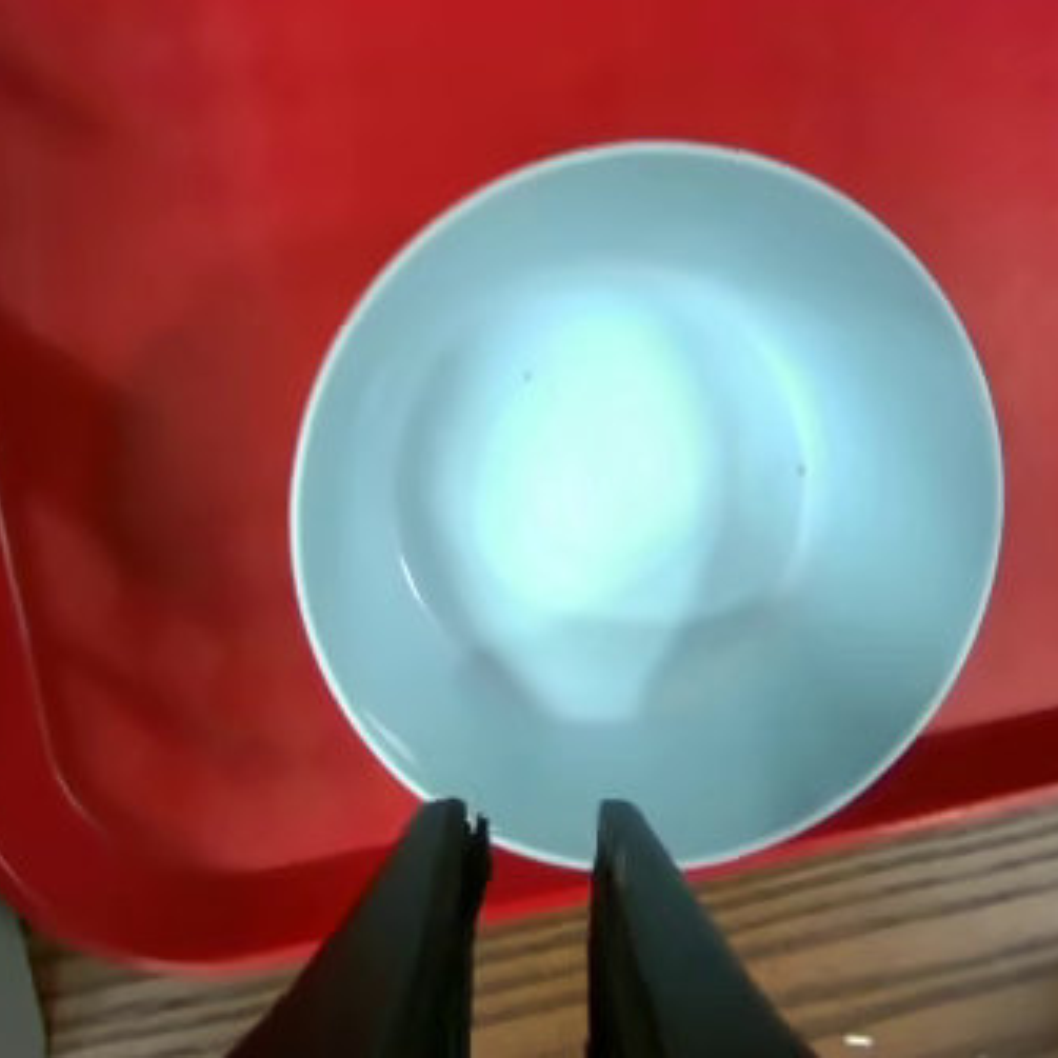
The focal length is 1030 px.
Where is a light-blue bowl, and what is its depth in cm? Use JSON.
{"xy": [645, 478], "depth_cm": 21.3}
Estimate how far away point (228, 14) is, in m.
0.192
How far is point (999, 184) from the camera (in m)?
0.221
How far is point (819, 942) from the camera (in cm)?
23.7
